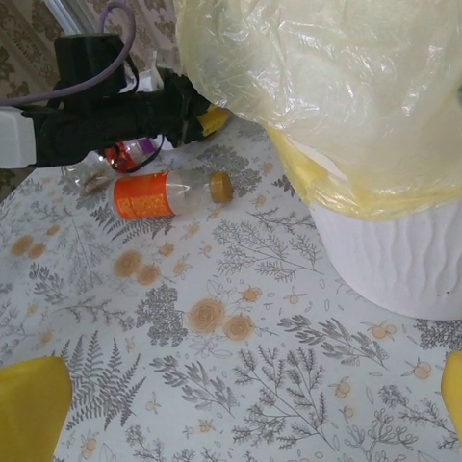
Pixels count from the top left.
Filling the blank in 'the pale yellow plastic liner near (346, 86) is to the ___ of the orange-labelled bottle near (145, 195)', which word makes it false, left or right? Left.
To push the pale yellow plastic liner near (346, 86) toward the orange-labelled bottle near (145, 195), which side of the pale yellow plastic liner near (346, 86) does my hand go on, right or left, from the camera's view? Right.
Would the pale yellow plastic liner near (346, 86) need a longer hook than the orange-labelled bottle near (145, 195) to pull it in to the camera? No.
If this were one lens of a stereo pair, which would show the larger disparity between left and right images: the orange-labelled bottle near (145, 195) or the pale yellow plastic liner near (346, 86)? The pale yellow plastic liner.
